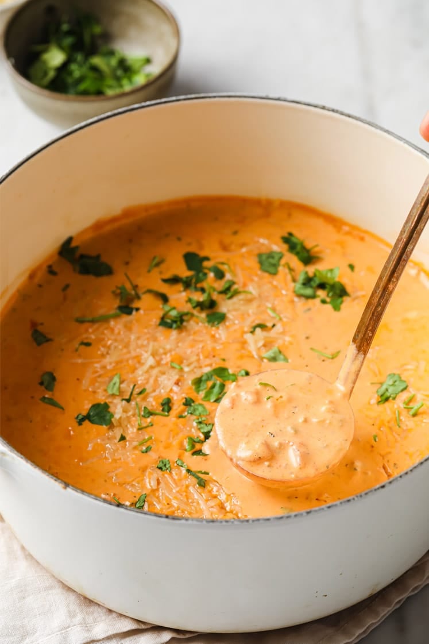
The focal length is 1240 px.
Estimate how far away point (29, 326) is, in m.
0.702
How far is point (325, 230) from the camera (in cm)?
75.1
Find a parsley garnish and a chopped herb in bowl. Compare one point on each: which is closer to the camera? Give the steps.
Parsley garnish: pixel (84, 261), depth ≈ 73.4 cm
Chopped herb in bowl: pixel (82, 58), depth ≈ 83.2 cm
Compare the depths: 73.4 < 83.2
Closer: parsley garnish
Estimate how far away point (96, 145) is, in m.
0.719
